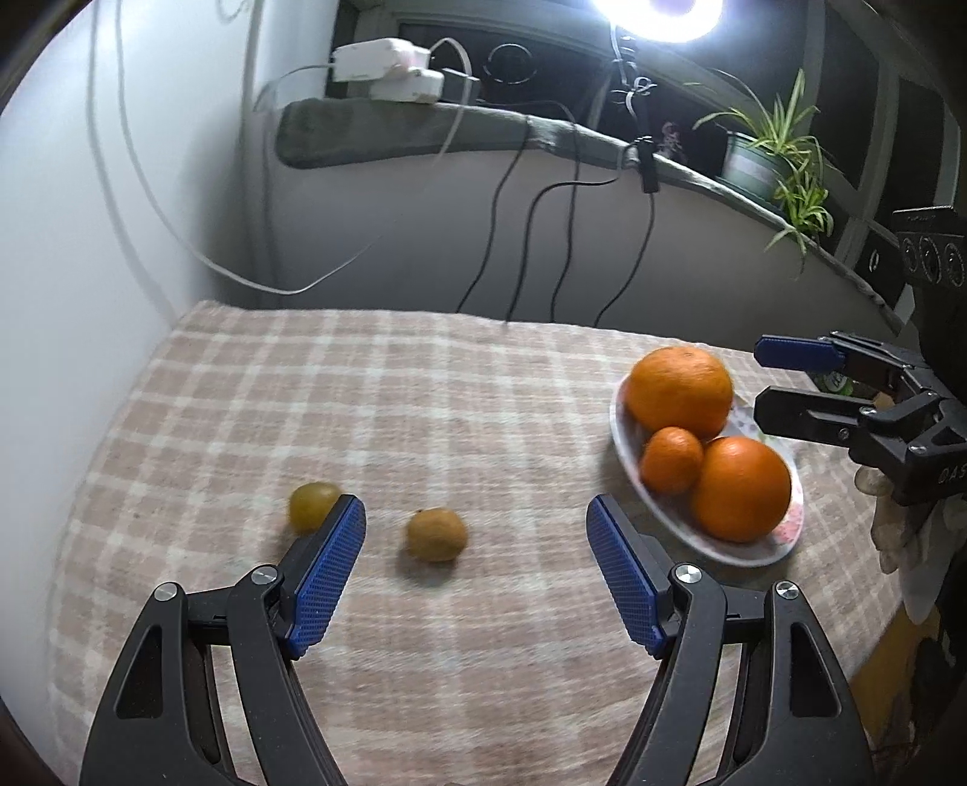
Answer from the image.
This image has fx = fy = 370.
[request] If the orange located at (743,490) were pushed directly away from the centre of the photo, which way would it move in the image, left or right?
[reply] right
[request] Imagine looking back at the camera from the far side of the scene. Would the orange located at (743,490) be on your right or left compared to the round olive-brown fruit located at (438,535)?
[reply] left
